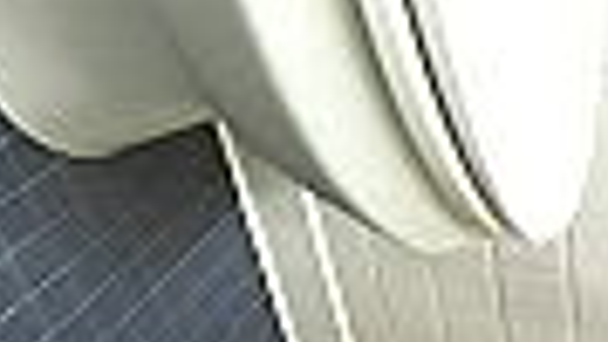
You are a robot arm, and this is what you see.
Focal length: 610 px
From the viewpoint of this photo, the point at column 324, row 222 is 880 millimeters away.
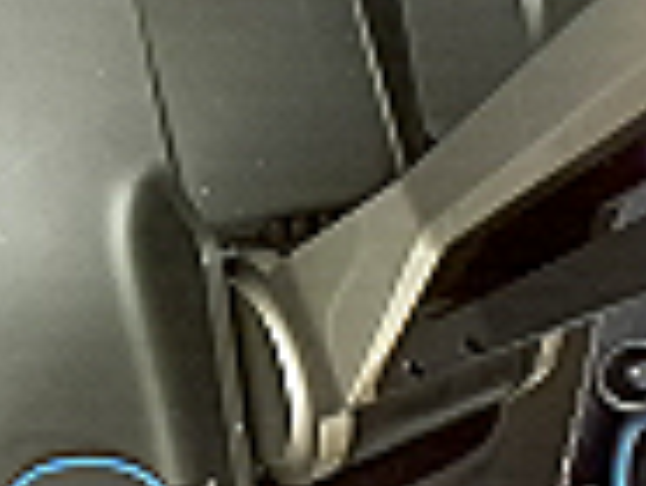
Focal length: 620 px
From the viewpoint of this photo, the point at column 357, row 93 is 458 millimeters away.
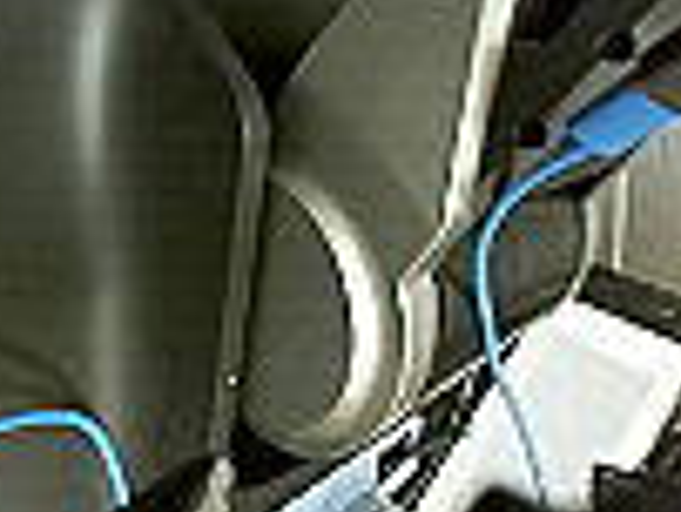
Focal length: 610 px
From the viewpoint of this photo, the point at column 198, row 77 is 187 millimeters away.
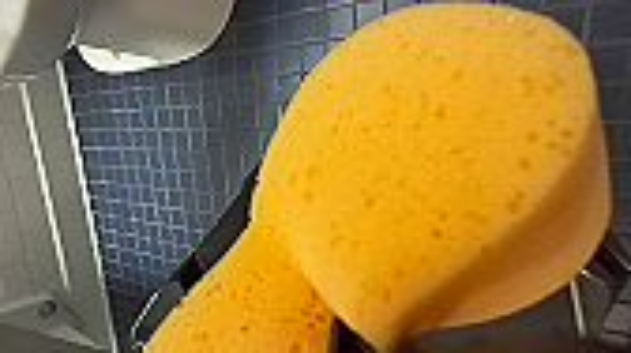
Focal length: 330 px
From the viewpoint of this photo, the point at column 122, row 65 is 815 millimeters away.
